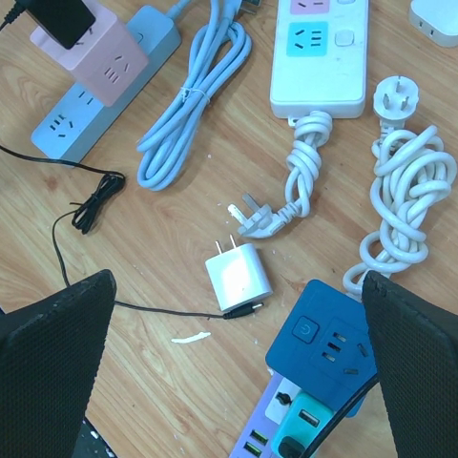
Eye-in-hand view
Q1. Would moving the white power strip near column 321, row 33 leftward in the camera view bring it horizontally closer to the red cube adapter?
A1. yes

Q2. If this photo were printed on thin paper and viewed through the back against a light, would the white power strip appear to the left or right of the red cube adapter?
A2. left

